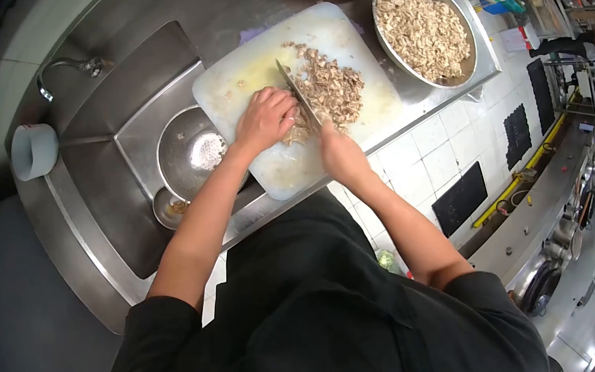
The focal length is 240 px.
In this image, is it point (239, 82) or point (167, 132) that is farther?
point (167, 132)

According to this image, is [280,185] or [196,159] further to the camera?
[196,159]

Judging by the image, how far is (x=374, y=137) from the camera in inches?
21.38

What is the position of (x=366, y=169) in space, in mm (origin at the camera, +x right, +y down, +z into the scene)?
(122, -30, 412)

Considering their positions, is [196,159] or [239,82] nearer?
[239,82]

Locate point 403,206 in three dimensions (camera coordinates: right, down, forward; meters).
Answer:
(0.176, 0.034, 0.369)

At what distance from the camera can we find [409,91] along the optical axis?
21.81 inches

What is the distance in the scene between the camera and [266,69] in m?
0.474

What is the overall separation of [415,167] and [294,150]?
1310 millimetres

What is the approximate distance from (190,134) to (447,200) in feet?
5.770

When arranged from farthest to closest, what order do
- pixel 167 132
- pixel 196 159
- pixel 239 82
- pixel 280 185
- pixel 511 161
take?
pixel 511 161 > pixel 196 159 > pixel 167 132 > pixel 280 185 > pixel 239 82

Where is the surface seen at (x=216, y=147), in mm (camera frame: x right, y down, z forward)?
(-305, -146, 850)

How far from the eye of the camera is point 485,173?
162.8 cm

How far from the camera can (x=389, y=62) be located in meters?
0.521

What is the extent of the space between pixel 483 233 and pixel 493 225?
0.157 m

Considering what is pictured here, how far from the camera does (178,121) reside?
737mm

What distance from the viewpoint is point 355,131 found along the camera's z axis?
1.731 feet

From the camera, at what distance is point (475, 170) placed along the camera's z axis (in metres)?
1.597

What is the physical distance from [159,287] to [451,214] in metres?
1.971

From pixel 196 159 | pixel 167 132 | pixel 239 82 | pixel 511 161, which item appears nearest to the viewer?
pixel 239 82

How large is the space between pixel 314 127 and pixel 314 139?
3.2cm

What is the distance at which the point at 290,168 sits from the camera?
0.521 metres

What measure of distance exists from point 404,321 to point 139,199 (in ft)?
3.145
